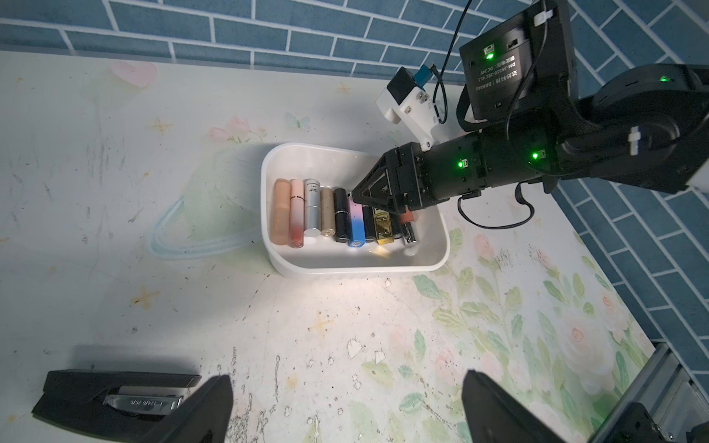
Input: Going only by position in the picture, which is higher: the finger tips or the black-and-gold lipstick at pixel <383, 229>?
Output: The black-and-gold lipstick at pixel <383, 229>.
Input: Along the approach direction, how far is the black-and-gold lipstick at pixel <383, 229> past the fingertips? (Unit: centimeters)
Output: Roughly 24.8 cm.
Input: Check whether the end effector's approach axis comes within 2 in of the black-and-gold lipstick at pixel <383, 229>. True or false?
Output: False.
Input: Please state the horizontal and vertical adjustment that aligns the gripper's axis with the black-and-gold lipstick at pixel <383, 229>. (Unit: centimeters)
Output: Right: 5.0 cm, then down: 5.9 cm.
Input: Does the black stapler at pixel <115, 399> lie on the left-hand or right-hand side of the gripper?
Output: Left.
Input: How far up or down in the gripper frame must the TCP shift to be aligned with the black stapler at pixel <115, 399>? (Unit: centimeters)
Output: Down: 11.2 cm.
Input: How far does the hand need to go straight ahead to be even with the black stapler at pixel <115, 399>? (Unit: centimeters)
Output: Roughly 6.1 cm.
